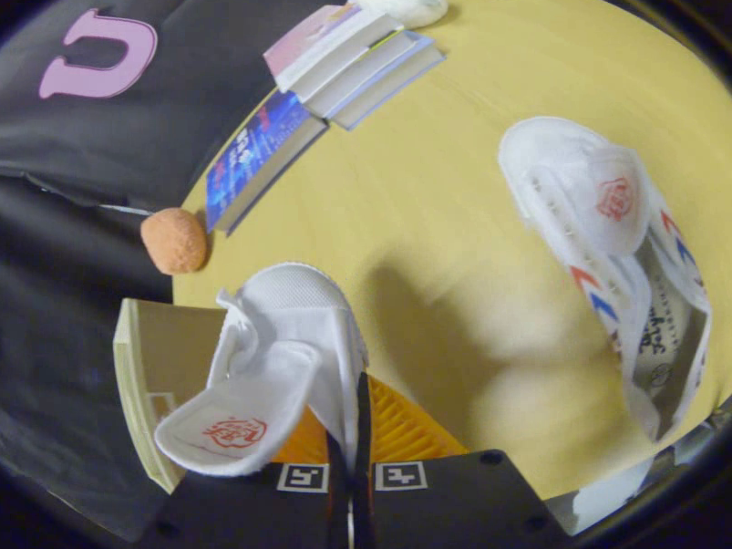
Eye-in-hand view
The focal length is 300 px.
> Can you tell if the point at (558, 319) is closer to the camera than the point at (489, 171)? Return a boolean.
true
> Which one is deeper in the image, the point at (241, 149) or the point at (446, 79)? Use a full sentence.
Seen from the camera, of the point at (446, 79) and the point at (241, 149) the further one is the point at (241, 149).
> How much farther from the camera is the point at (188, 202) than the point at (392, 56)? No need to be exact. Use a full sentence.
The front-to-back separation from the point at (392, 56) back to the point at (188, 202) is 389 mm.
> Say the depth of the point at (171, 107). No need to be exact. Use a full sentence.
The point at (171, 107) sits 522 mm from the camera.
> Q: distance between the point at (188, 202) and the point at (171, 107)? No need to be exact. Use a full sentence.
distance from the point at (188, 202) to the point at (171, 107) is roughly 308 mm
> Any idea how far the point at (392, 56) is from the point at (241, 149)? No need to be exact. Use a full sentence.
A straight line from the point at (392, 56) to the point at (241, 149) would be 297 mm long.
